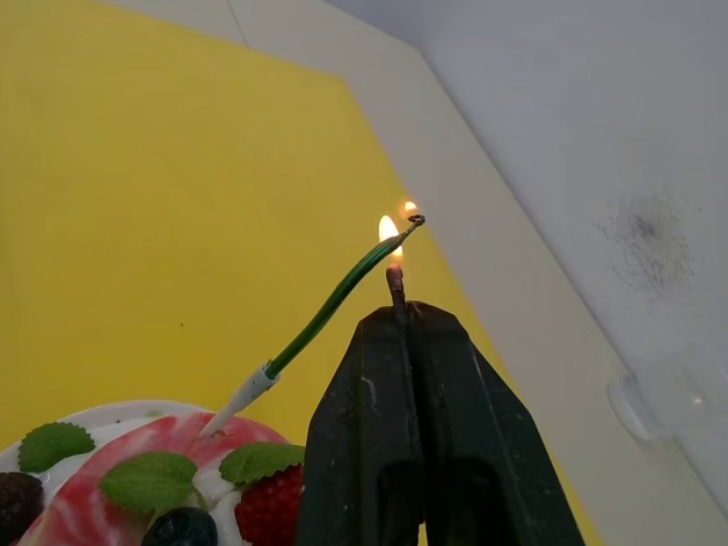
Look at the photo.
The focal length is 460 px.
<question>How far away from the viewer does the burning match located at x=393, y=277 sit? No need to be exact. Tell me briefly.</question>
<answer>About 11 cm from the camera.</answer>
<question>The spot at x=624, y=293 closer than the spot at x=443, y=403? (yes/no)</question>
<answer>No.</answer>
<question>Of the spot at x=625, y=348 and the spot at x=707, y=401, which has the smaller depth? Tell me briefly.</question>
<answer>The spot at x=707, y=401, by the look of it.</answer>
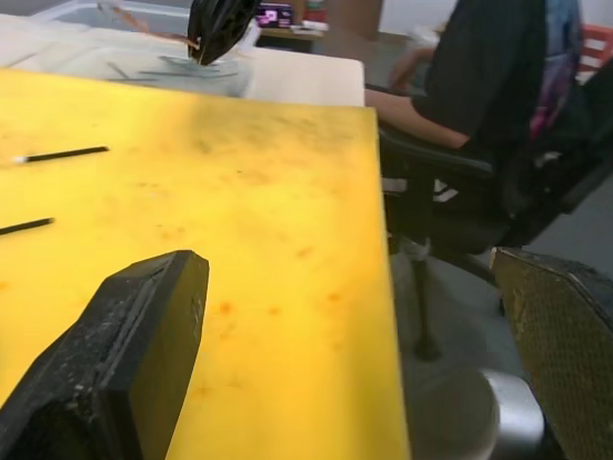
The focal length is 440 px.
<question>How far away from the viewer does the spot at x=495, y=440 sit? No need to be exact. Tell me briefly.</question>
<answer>About 30 cm from the camera.</answer>
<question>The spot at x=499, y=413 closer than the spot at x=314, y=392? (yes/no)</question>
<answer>No.</answer>
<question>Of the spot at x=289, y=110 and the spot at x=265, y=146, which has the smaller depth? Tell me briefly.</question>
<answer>The spot at x=265, y=146, by the look of it.</answer>
